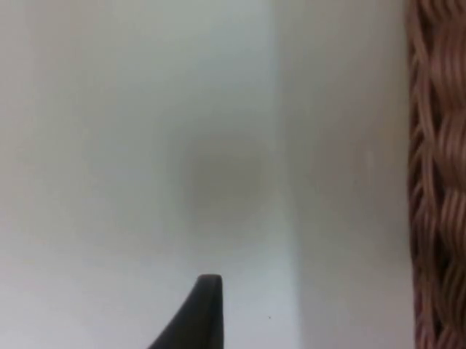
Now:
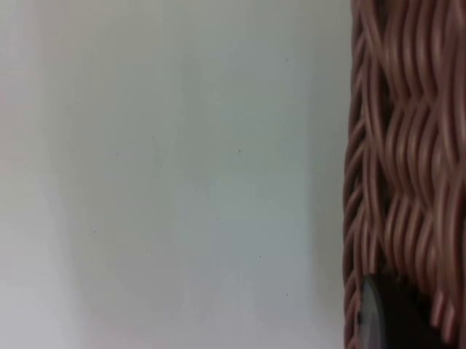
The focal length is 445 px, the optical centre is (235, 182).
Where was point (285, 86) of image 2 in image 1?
out of view
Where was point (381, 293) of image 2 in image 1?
on the gripper
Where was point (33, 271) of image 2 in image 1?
out of view
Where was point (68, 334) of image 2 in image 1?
out of view
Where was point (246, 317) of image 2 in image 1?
out of view
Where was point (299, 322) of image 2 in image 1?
out of view
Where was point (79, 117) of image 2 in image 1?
[254, 153]
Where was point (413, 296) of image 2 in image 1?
on the gripper
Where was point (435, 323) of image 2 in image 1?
on the gripper
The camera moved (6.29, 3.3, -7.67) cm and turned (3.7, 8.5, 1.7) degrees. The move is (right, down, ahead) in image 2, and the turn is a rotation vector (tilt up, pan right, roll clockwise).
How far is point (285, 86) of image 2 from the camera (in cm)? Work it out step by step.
Match in image 1: out of view, so can't triangulate
Depth by eye ~ 26.6 cm
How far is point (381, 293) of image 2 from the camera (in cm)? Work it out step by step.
Match in image 1: it moves with the camera, so can't triangulate
Depth by eye ~ 12.7 cm
